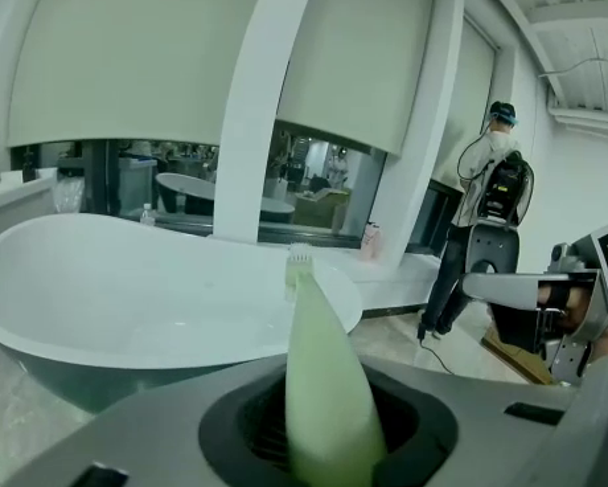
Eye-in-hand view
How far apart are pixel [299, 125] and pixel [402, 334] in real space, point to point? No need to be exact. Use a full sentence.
The Euclidean distance from pixel [299, 125] to pixel [402, 334] measures 144 cm.
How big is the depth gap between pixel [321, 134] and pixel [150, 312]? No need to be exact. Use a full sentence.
The depth of pixel [321, 134] minus the depth of pixel [150, 312] comes out to 39 cm.
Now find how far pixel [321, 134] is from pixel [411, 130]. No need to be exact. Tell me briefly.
Straight-line distance, pixel [411, 130] to pixel [321, 134]: 55 cm.
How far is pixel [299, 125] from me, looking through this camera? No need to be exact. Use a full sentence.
From the lens, pixel [299, 125] is about 95 cm away.
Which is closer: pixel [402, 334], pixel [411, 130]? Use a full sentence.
Looking at pixel [402, 334] and pixel [411, 130], the camera sits closer to pixel [411, 130].
